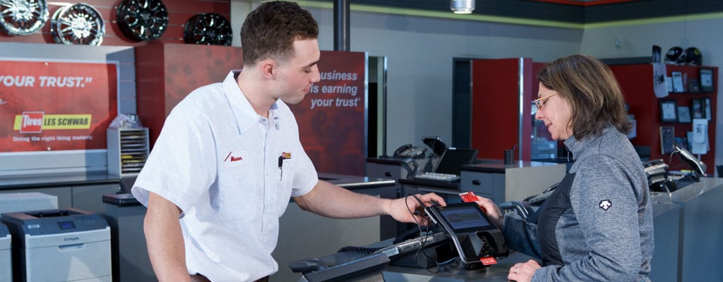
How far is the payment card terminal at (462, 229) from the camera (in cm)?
203.5
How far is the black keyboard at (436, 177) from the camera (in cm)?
608.4
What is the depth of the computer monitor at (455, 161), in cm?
619.9
